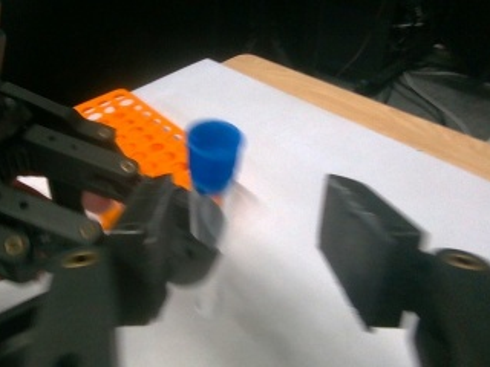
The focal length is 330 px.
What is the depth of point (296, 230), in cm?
32.0
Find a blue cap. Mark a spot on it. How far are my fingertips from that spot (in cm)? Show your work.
Where the fingertips would meet: at (241, 202), depth ≈ 11.2 cm
Blue cap: at (215, 138), depth ≈ 9.7 cm
Forward = object depth − fingertip depth = 9.7 − 11.2 = -1.5 cm
Right of the fingertips ≈ -0.9 cm
Down from the fingertips ≈ -2.0 cm
Total distance = √(forward² + right² + down²) = √((-1.5)² + (-0.9)² + (-2.0)²) = 2.7 cm
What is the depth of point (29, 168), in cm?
14.8
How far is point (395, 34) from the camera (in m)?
1.52
